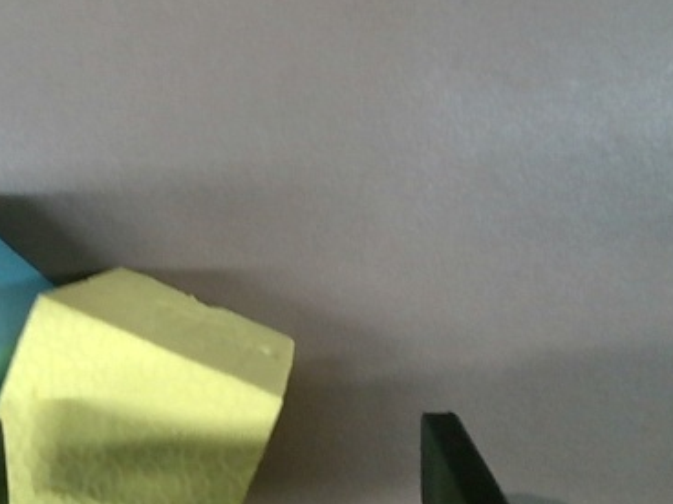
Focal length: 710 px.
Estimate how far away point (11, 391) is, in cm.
16.0
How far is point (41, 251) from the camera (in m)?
0.226
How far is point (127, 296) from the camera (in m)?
0.193
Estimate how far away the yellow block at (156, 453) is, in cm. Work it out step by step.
Physical span ≈ 5.9 cm
Opposite edges: (1, 393), (246, 489)
Span in the image = √((246 - 1)² + (489 - 393)²) = 263 px
Depth = focal length · physical span / span in the image = 710 · 5.9 / 263 = 15.9 cm
